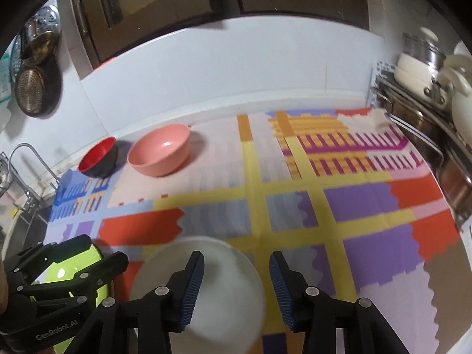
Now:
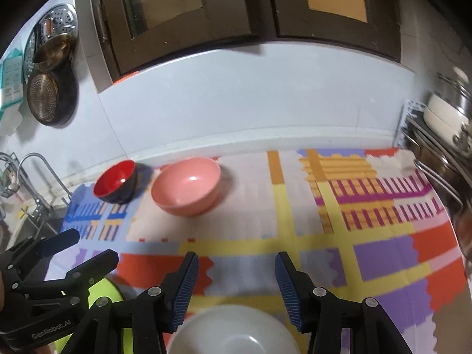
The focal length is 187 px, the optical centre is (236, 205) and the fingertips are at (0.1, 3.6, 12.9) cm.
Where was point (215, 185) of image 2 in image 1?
[184, 142]
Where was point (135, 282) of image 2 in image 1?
[113, 242]
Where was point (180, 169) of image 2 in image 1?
[155, 136]
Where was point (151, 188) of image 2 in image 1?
[128, 155]
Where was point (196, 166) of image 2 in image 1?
[169, 132]
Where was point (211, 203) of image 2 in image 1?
[182, 162]
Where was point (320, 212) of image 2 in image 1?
[287, 161]
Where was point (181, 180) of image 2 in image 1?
[156, 146]
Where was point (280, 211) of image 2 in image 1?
[247, 163]
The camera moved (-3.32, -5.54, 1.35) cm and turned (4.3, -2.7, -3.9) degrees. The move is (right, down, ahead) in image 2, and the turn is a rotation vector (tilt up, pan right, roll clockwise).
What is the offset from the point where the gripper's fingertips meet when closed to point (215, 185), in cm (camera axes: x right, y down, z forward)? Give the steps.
In image 1: (184, 142)
Lens distortion: too large to triangulate
Depth ≈ 28.2 cm
Right of the camera = (x - centre x) * depth / focal length = (215 - 236) * 28.2 / 187 = -3.2 cm
Down from the camera = (y - centre y) * depth / focal length = (185 - 205) * 28.2 / 187 = -3.0 cm
From the fingertips = (right, down, depth) - fingertips = (-3.2, -3.0, 28.2) - (0.1, 3.6, 12.9) = (-3.3, -6.6, 15.3) cm
Between the fingers? no
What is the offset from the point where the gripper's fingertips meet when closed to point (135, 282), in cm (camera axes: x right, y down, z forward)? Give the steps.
In image 1: (113, 242)
Lens distortion: too large to triangulate
Depth ≈ 24.3 cm
Right of the camera ≈ -15.9 cm
Down from the camera ≈ 12.0 cm
From the fingertips = (right, down, depth) - fingertips = (-15.9, 12.0, 24.3) - (0.1, 3.6, 12.9) = (-16.0, 8.4, 11.4) cm
Between the fingers? no
